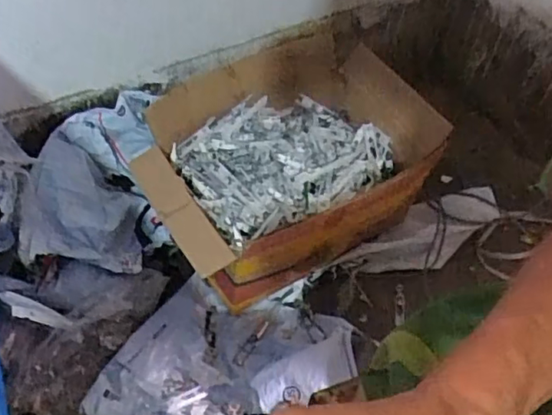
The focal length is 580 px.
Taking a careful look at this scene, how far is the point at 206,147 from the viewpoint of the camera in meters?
1.052

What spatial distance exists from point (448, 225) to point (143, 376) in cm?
63.9

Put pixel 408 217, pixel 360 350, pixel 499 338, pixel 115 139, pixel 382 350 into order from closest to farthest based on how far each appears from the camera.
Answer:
pixel 499 338
pixel 382 350
pixel 360 350
pixel 115 139
pixel 408 217

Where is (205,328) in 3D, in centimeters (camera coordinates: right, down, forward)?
(-12.6, 21.5, 103.7)

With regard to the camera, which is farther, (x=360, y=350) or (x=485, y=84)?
(x=485, y=84)

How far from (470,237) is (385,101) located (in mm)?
318

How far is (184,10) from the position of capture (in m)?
1.179

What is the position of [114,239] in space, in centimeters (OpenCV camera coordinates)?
(-28.3, 5.6, 101.4)

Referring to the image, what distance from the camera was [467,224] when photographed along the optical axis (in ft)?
3.800

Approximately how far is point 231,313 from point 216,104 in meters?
0.398

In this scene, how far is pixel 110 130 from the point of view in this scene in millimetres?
1016

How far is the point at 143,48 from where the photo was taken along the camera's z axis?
1.293 metres

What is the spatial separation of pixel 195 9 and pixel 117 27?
0.161m

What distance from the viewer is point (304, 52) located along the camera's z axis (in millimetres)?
1081

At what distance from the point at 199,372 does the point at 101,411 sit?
6.61 inches

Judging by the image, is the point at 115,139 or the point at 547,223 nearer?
the point at 115,139

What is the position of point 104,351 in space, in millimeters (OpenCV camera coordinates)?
(-296, 249, 1003)

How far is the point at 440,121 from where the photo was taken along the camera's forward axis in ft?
3.727

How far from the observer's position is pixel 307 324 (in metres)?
0.999

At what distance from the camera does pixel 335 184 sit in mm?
1038

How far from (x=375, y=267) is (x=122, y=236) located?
19.01 inches

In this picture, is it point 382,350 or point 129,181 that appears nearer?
point 382,350

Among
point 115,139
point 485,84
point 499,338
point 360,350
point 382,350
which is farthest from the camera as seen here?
point 485,84
